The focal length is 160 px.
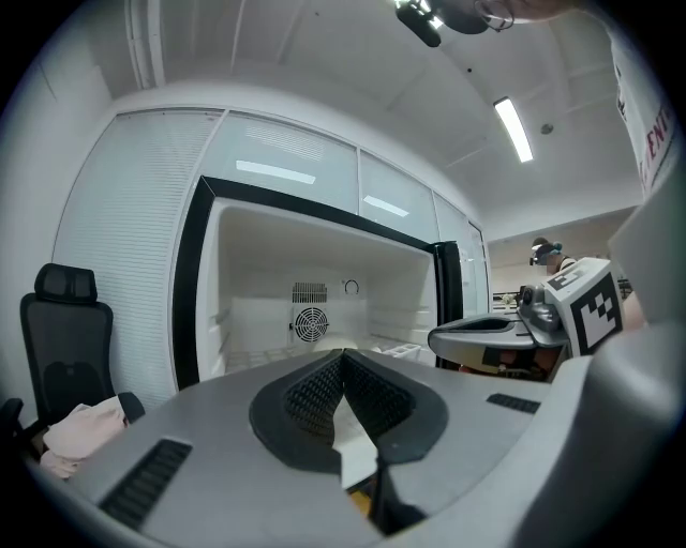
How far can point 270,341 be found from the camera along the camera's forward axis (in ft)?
0.991

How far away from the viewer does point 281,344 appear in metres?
0.313

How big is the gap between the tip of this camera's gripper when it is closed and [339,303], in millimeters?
296

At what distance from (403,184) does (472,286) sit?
1747mm

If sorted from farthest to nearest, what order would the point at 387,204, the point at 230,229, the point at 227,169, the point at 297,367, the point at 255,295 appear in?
1. the point at 387,204
2. the point at 227,169
3. the point at 255,295
4. the point at 230,229
5. the point at 297,367

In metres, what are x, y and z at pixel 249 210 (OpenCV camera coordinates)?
(-0.088, -0.058, 0.134)

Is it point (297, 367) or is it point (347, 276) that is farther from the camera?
point (347, 276)

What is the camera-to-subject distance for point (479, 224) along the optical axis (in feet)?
8.454

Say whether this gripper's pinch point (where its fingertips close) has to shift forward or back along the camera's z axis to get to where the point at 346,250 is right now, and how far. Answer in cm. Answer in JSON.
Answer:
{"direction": "forward", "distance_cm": 14.5}

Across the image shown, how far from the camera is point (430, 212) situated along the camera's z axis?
156.8cm

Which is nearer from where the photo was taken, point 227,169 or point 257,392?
point 257,392

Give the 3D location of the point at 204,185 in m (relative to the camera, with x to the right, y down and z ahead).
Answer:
(-0.127, -0.079, 0.110)

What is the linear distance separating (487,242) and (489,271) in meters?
0.606

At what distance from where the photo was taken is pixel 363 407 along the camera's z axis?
81 mm

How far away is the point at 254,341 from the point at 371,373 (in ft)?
0.969

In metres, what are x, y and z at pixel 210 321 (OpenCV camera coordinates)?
(-0.120, 0.045, 0.119)

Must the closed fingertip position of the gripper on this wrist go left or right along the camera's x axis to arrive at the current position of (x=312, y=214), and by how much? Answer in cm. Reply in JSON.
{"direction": "left", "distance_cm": 4.1}

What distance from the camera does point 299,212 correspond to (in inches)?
6.30

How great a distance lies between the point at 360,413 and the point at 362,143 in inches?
66.50

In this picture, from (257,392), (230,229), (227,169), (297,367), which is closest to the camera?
(257,392)

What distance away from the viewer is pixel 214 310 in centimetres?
13.1

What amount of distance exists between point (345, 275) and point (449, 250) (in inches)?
9.98

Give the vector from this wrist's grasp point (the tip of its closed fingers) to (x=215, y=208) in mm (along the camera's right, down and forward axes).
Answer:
(-121, -110, 7)

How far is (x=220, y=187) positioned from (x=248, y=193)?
0.027 meters

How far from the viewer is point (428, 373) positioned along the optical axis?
0.068m

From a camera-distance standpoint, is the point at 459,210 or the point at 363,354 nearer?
the point at 363,354

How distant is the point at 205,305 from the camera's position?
0.358 feet
